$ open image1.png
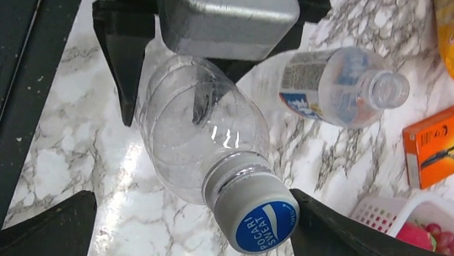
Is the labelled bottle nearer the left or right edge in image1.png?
Right.
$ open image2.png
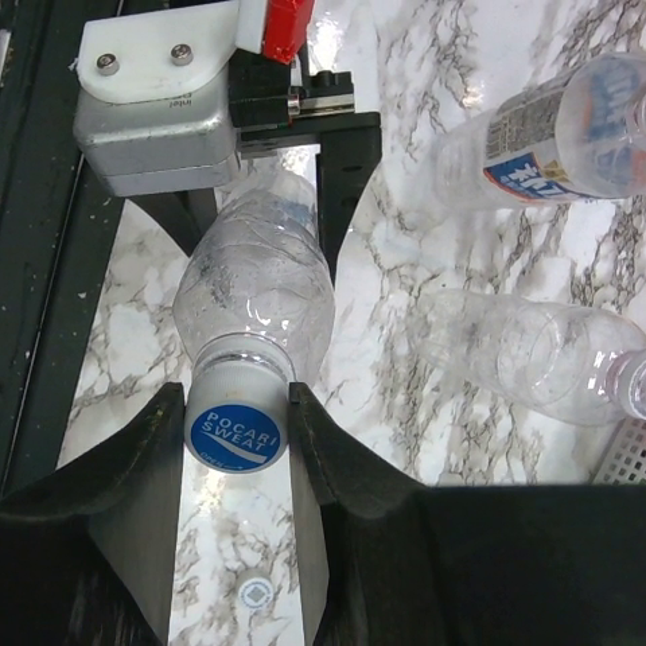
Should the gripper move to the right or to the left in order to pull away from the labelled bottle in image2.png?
Left.
